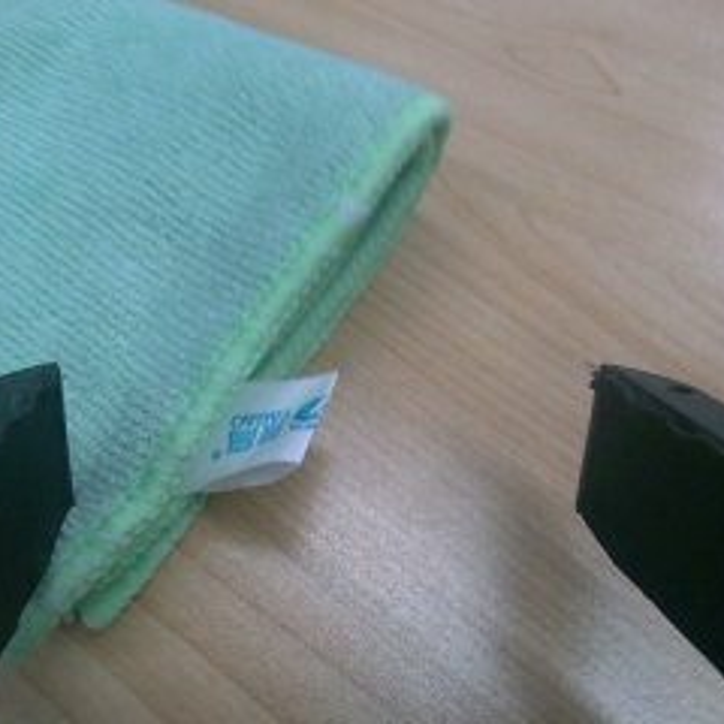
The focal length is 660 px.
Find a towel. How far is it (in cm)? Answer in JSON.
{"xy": [119, 179], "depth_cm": 11.8}
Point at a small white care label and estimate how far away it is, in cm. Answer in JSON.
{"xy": [257, 444], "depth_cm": 9.3}
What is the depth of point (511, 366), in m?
0.128
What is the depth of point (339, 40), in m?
0.180
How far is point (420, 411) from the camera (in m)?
0.124
